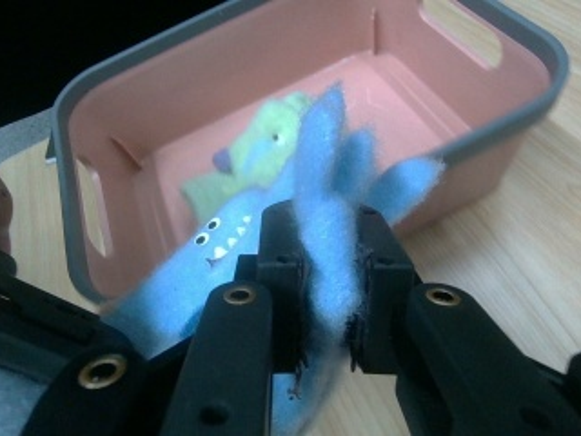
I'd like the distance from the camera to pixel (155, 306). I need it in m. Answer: 0.125
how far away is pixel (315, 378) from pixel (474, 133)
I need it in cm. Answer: 14.6
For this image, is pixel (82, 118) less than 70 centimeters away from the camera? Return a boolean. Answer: True
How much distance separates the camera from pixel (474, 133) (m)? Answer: 0.182
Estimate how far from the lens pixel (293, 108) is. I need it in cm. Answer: 27.0
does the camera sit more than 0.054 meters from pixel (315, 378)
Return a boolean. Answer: True
